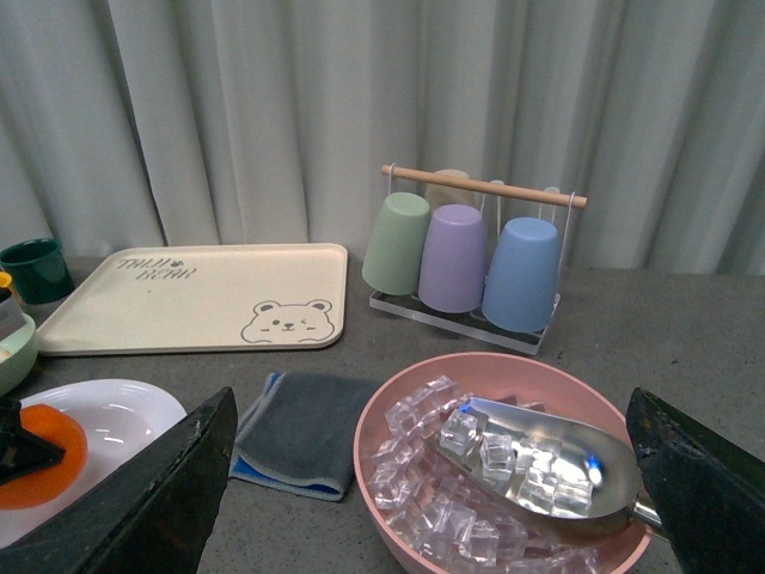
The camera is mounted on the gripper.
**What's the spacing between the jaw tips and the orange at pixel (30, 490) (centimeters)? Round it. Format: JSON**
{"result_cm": 39}

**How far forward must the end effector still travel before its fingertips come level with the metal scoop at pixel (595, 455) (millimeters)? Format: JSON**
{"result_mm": 145}

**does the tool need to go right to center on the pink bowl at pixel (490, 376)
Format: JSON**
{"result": true}

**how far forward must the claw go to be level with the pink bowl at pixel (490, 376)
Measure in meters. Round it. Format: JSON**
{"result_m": 0.24}

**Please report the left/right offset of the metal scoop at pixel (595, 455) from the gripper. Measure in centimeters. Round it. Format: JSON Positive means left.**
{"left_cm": -13}

